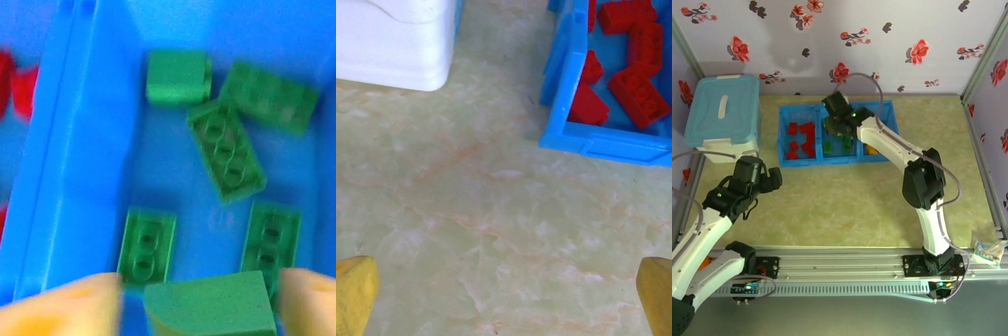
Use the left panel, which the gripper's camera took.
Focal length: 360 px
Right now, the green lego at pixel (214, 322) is 11 millimeters from the gripper tips.
